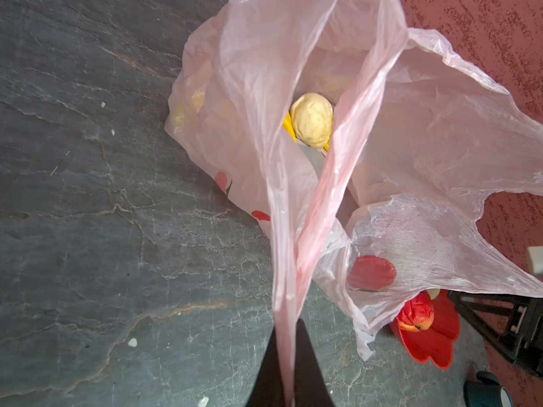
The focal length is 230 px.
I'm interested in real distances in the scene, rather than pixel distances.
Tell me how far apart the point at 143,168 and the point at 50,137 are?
0.07m

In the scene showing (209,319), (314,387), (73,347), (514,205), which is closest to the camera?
(314,387)

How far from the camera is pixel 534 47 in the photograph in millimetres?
448

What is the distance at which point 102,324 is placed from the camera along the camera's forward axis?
0.19 m

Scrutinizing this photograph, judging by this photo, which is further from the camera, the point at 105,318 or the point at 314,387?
the point at 105,318

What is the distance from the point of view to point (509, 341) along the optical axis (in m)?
0.23

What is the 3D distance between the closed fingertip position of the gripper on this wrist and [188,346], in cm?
16.4

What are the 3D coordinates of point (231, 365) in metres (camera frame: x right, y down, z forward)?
(-0.038, 0.150, 0.231)

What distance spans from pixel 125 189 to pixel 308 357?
22.6cm

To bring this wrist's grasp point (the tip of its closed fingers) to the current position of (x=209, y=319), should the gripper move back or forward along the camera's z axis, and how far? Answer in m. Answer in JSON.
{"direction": "forward", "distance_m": 0.138}

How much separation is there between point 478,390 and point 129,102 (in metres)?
0.73

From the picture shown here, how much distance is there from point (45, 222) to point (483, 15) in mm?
740

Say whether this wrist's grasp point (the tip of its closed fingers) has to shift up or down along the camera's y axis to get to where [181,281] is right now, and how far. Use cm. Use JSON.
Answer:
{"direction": "down", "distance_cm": 2.1}

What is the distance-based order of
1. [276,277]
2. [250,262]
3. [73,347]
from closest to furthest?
[276,277] < [73,347] < [250,262]

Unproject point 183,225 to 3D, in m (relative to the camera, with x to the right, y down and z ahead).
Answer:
(-0.091, 0.021, 0.248)

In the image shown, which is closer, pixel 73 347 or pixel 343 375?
pixel 73 347

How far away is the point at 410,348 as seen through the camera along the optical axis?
0.32 meters

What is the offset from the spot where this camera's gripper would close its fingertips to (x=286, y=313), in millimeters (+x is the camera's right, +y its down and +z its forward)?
(-2, -14, -16)

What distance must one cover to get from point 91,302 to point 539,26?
2.712 feet

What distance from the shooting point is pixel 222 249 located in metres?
0.26

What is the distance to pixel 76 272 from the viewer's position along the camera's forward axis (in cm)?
19.5

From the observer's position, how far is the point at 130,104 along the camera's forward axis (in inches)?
10.15

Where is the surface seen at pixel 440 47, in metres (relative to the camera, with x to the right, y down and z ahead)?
(0.101, -0.087, 0.128)

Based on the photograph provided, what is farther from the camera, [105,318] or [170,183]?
[170,183]

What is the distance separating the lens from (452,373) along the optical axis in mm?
428

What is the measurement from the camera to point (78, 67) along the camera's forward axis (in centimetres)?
24.2

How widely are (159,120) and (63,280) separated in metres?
0.17
